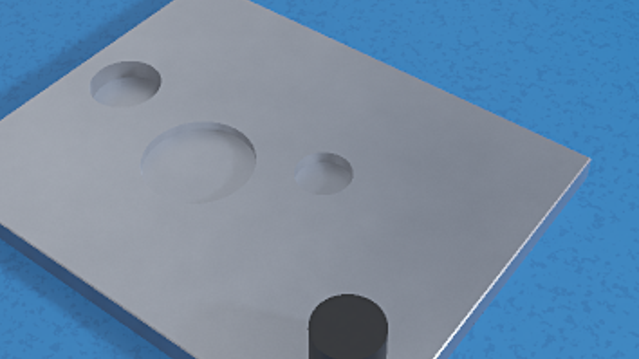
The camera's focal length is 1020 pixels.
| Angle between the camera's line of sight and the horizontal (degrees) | 46 |
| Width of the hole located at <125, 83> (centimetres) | 3.0 |
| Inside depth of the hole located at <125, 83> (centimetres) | 0.9 |
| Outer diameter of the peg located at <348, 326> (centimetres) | 2.5 |
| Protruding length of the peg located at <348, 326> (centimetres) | 2.0 |
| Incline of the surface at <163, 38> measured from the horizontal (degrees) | 0 |
